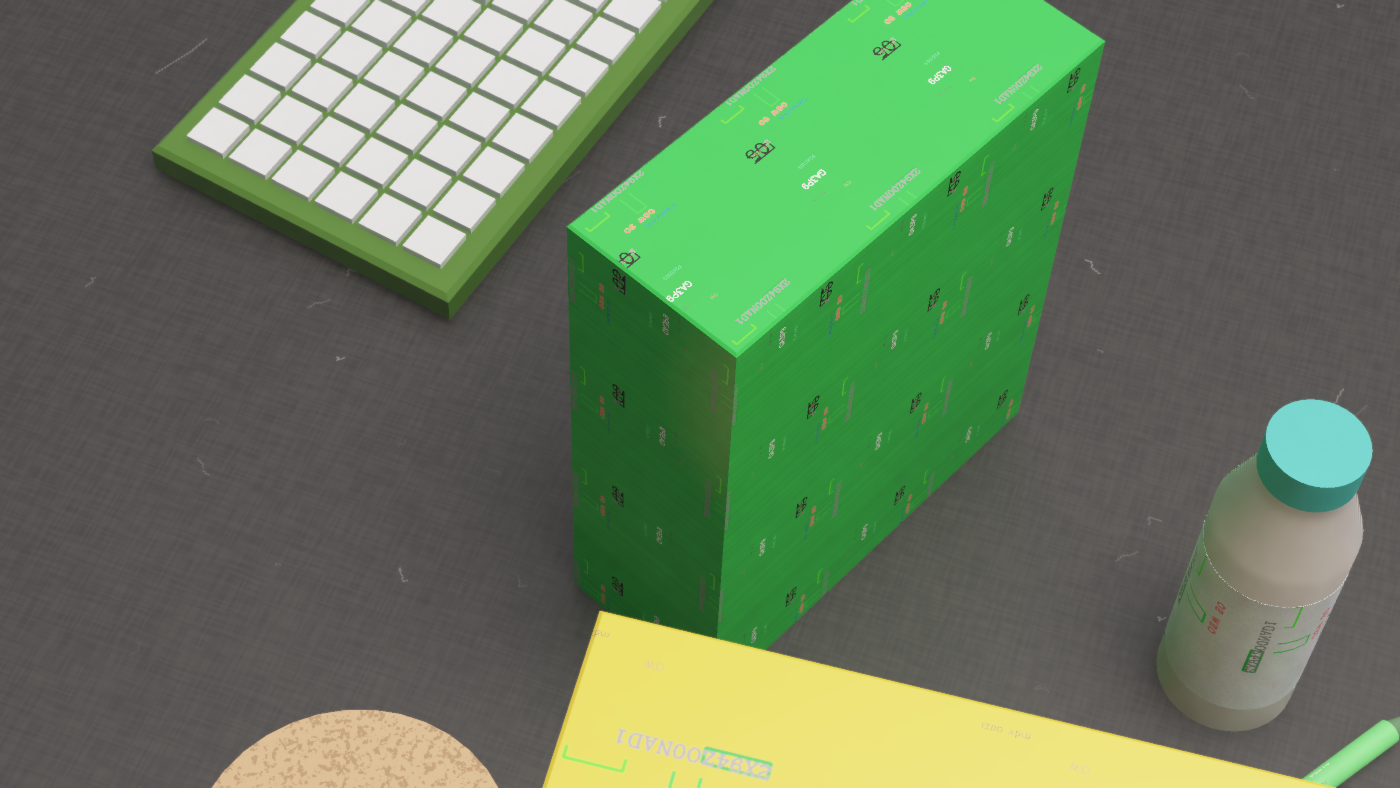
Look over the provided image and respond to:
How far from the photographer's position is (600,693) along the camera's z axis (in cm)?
45.2

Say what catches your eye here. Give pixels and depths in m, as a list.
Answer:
- box (816,307): 0.678 m

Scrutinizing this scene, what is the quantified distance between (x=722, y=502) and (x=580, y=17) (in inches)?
11.87

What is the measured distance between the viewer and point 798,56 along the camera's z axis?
717 mm

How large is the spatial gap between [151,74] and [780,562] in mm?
339

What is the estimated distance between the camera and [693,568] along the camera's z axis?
0.759 meters

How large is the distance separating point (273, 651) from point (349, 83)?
0.756 ft

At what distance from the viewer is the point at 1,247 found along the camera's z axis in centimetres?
90.9

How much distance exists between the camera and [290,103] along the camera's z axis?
0.929 meters

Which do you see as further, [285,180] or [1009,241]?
[285,180]

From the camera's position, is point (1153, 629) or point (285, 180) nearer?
point (1153, 629)

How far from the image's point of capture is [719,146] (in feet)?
2.286

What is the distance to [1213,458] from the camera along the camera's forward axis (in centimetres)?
87.2

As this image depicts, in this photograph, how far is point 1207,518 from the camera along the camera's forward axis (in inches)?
29.78

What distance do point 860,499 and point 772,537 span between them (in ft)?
0.172

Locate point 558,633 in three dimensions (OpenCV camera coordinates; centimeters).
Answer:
(-4.6, 7.8, 82.5)

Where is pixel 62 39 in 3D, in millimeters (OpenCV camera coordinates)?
(-244, -135, 967)

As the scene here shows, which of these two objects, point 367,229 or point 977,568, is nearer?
point 977,568
